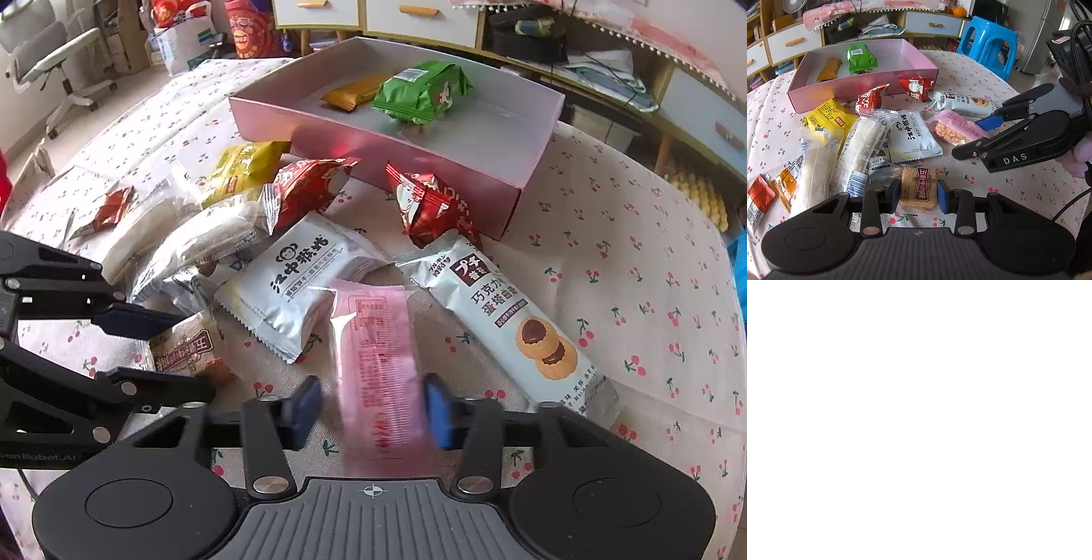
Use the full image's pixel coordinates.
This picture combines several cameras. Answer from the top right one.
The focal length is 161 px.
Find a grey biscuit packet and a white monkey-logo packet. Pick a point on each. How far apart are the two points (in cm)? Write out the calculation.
Grey biscuit packet: at (962, 102), depth ≈ 23.5 cm
White monkey-logo packet: at (913, 138), depth ≈ 19.0 cm
Gap across the image ≈ 9.5 cm
Depth gap = 23.5 − 19.0 = 4.5 cm
Total distance = √(gap across the image² + depth gap²) = √(9.5² + 4.5²) = 10.5 cm
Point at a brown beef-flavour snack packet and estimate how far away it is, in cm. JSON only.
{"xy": [918, 189], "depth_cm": 14.2}
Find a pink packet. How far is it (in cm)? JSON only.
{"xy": [952, 129], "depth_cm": 19.3}
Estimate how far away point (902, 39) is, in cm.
34.9
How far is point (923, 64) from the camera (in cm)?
29.4
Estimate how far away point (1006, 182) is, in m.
0.186
